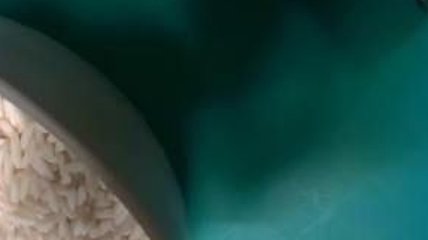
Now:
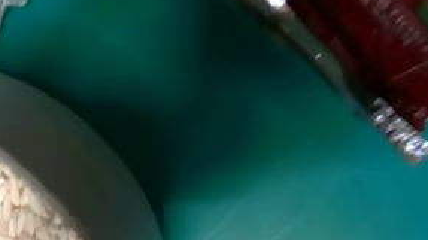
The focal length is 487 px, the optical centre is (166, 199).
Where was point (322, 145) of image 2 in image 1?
[354, 68]
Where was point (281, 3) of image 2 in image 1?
out of view
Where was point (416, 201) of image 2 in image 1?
out of view
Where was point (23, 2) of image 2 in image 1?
out of view
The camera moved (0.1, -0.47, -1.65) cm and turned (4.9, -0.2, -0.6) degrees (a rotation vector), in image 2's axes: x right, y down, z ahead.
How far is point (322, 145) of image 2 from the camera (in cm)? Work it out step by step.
Match in image 1: (354, 68)
Lens distortion: small
Corrected for the turn = (354, 68) rotated by (-4.9, 0.2, 0.6) degrees = (354, 114)
Shift in x = 354 - 322 = 32 px
Pixels from centre = 354 - 166 = 188 px
Depth = (focal length · move right - pixels from centre · move ahead) / shift = (487 · 0.1 - 188 · (-1.65)) / 32 = (48.7 - (-310.2)) / 32 = 358.9 / 32 = 11.2 cm
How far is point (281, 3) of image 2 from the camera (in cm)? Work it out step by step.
Match in image 1: out of view, so can't triangulate
Depth ≈ 8.2 cm
